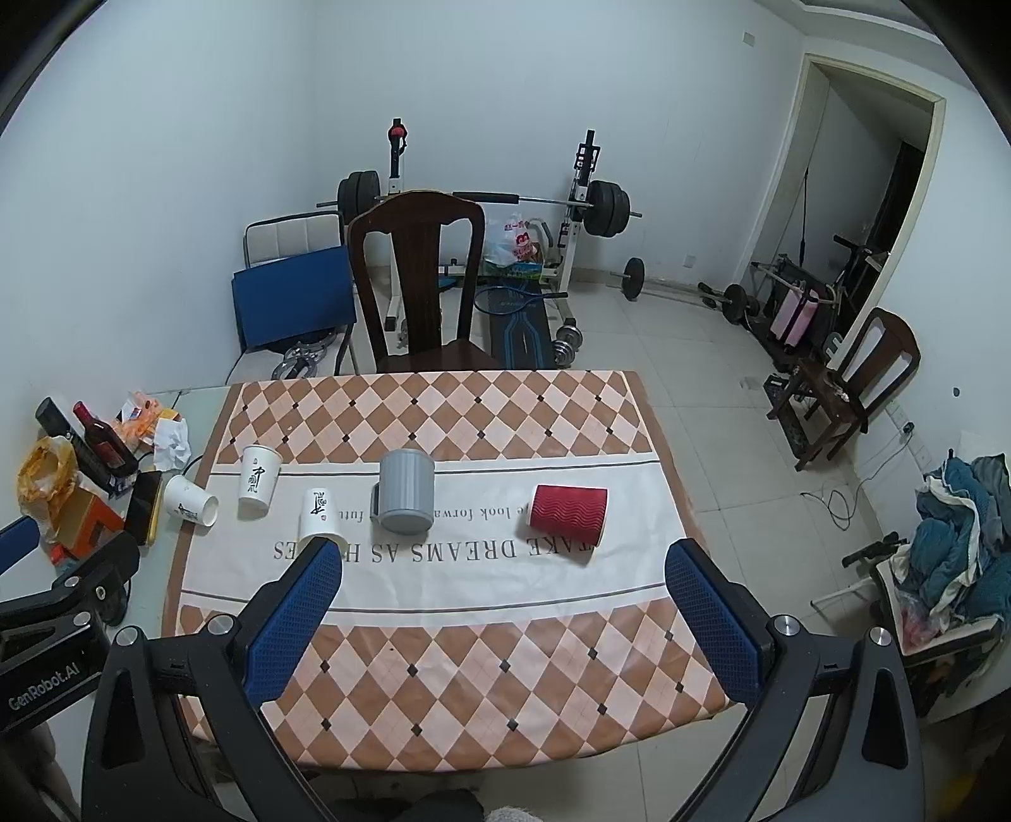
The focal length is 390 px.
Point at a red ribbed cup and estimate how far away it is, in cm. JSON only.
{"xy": [567, 512], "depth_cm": 52.8}
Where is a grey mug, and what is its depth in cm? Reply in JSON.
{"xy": [405, 489], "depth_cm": 51.3}
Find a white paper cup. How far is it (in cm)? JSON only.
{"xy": [261, 463], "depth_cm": 52.9}
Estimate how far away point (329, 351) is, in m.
1.25
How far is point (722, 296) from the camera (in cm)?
256.6
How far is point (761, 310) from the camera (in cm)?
264.1
